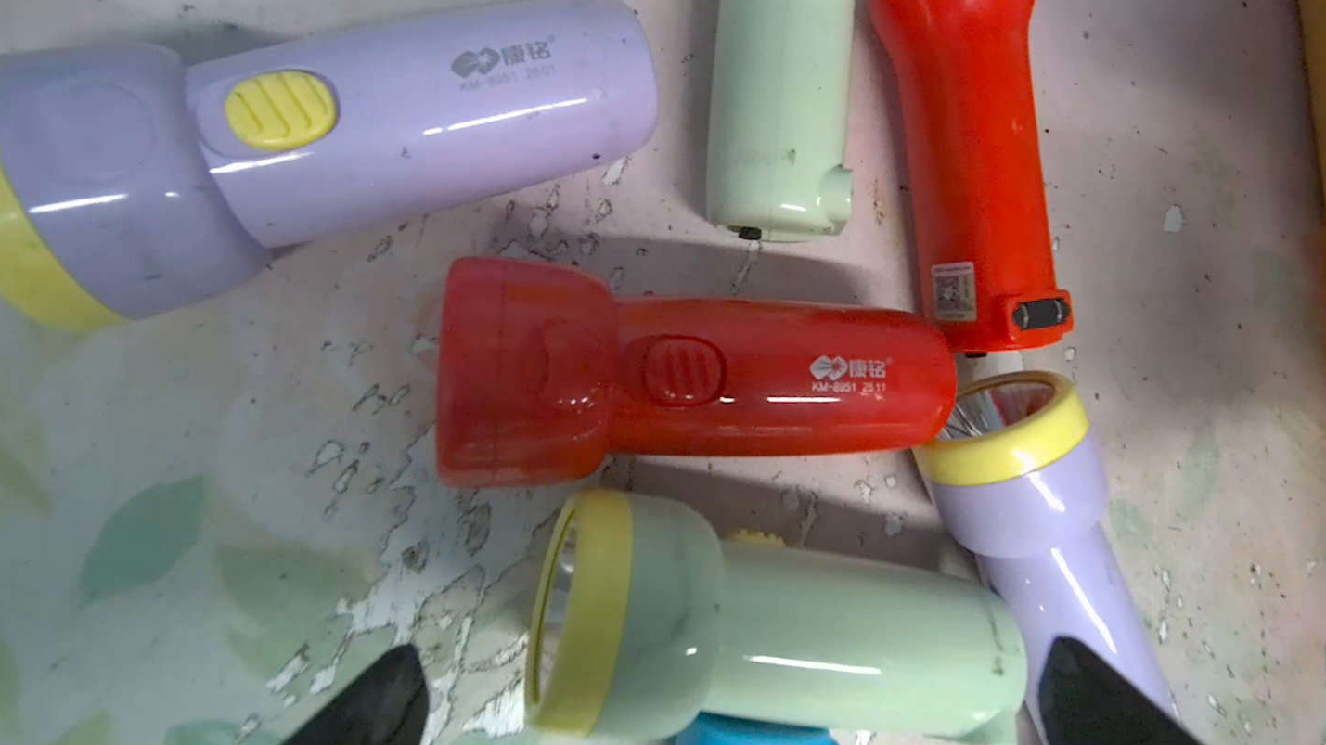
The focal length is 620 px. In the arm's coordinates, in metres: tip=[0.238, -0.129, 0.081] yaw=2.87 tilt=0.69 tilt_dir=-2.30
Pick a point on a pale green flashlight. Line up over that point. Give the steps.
Pale green flashlight: at (776, 633)
Going straight down, the gripper lands at: (679, 589)
Error right in the image ≈ 0.023 m
Error up in the image ≈ -0.013 m
Image right, in the arm's axes = (cos(yaw), sin(yaw)) = (cos(2.87), sin(2.87)) = (-0.963, 0.268)
Image up, in the arm's axes = (-sin(yaw), cos(yaw)) = (-0.268, -0.963)
Move = error right · image right + error up · image up = 0.023 · (-0.963, 0.268) + (-0.013) · (-0.268, -0.963) = (-0.019, 0.019) m
New position = tip + move = (0.238, -0.129) + (-0.019, 0.019) = (0.219, -0.110) m
Distance to move = √((-0.019)² + 0.019²) = 0.027 m
Lined up to begin with (within 0.02 m)? 0.027 ≥ 0.02, so no
